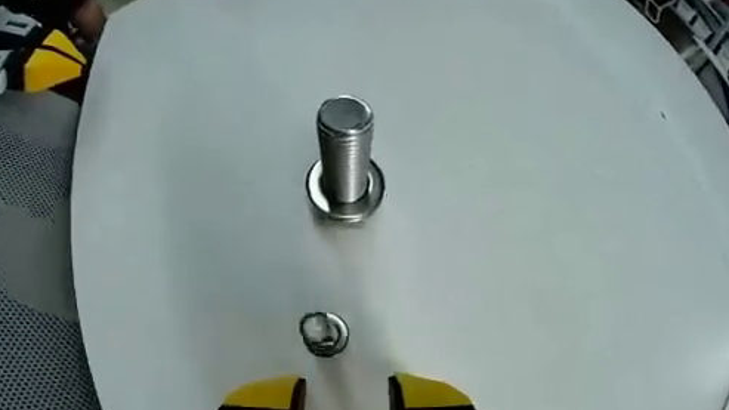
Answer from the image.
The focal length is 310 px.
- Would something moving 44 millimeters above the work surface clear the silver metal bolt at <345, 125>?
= no
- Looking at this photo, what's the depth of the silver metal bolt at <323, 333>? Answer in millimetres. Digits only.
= 139
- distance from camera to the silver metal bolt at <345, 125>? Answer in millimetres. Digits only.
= 97
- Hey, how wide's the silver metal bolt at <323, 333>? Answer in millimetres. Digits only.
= 22
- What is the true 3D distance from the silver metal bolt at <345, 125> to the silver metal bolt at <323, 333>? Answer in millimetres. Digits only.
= 91
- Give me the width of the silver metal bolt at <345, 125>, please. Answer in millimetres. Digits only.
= 19
